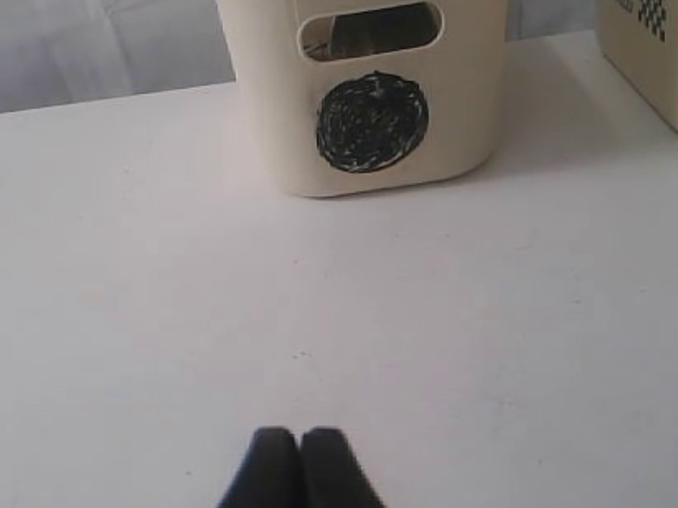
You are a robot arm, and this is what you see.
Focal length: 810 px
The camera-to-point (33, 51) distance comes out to 75.1 cm.
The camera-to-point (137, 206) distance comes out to 54.0 cm.
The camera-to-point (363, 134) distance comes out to 48.0 cm.
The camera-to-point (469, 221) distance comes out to 47.7 cm.
